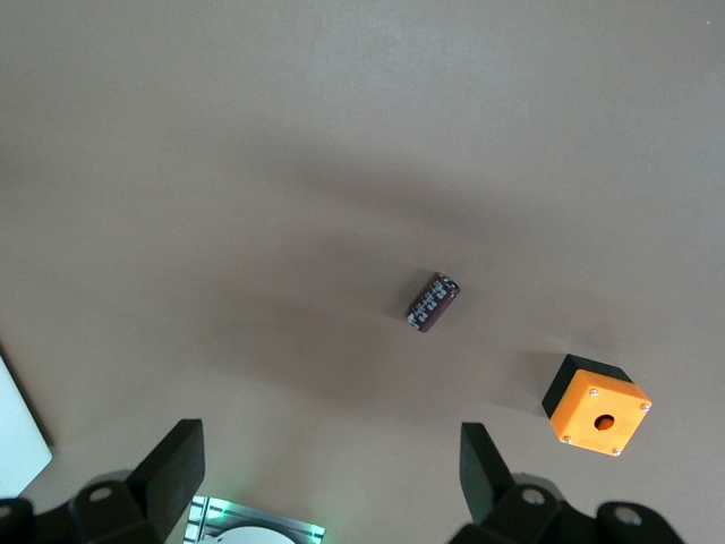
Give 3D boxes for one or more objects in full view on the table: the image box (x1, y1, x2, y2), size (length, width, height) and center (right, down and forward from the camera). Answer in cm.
- orange and black box: [543, 355, 651, 457]; [8.1, 7.7, 6.3]; [25.8, 14.5, 49.1] cm
- black cylindrical capacitor: [407, 273, 460, 332]; [6.3, 2.8, 3.0]; [7.5, 3.0, 47.6] cm

